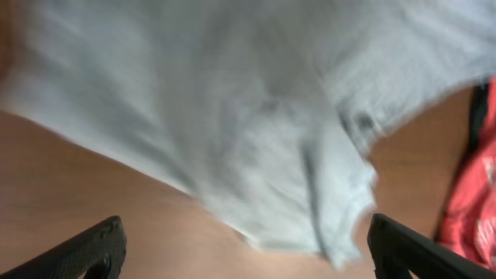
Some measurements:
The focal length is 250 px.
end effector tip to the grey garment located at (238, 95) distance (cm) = 11
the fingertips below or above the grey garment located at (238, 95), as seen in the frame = below
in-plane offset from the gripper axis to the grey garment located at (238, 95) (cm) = left by 1, up by 2
